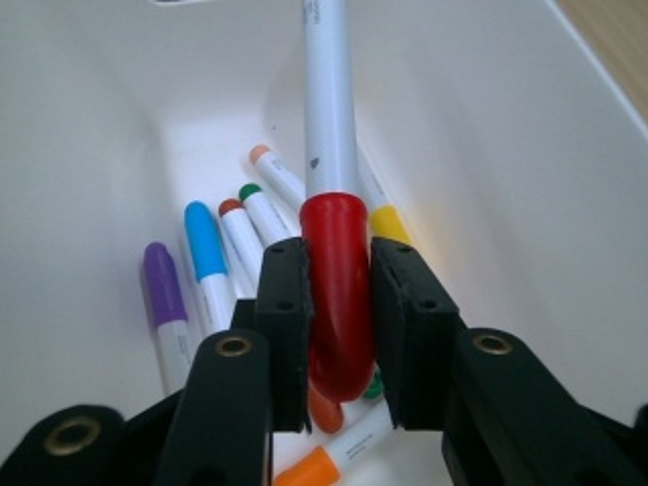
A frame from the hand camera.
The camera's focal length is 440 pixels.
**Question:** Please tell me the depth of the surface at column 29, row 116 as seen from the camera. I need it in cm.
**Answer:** 14.9

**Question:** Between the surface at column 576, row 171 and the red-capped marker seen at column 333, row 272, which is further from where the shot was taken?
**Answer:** surface at column 576, row 171

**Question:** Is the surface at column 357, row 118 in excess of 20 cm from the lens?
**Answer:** yes

